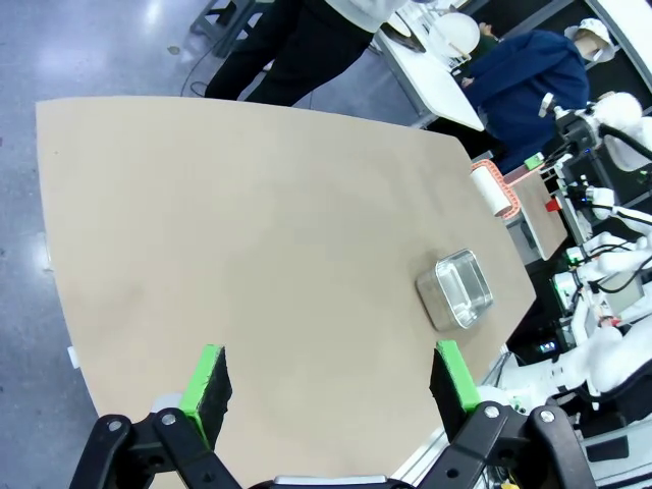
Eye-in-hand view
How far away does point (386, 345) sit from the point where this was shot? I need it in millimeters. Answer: About 529 mm.
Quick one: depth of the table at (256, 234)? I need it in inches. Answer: About 18.2 in.
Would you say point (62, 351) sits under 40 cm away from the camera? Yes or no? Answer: No.
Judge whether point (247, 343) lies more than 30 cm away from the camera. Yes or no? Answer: Yes.
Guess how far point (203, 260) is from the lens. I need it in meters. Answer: About 0.398 m.
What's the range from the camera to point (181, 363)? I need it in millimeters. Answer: About 334 mm.
